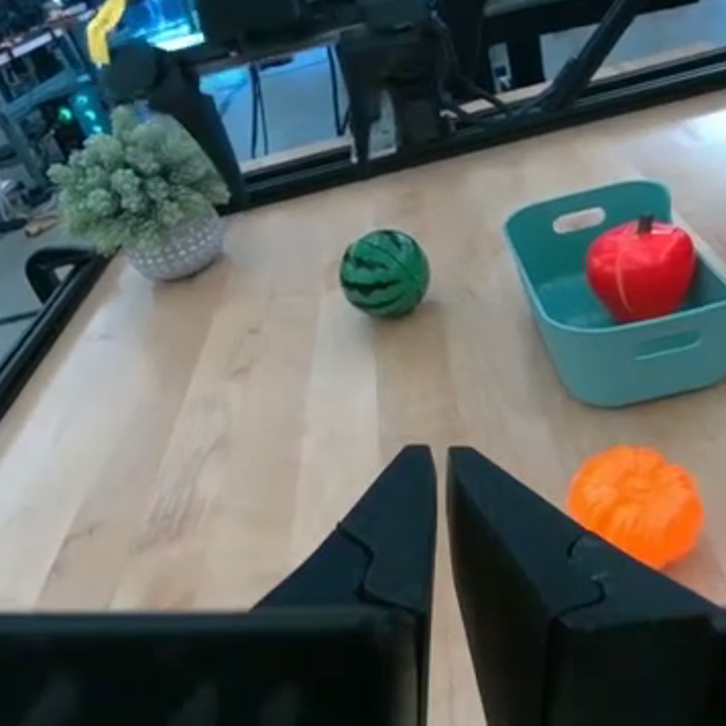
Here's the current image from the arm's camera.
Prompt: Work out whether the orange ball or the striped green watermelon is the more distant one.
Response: Of the orange ball and the striped green watermelon, the camera is farther from the striped green watermelon.

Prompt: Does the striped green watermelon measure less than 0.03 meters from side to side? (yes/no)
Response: no

